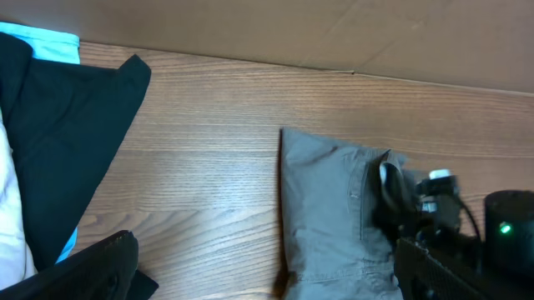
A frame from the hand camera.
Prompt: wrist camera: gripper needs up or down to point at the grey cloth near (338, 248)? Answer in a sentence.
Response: Go down.

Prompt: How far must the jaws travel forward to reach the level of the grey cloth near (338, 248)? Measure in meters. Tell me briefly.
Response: Around 0.220 m to go.

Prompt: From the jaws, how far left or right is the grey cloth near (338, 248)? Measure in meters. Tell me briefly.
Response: Maybe 0.102 m right.

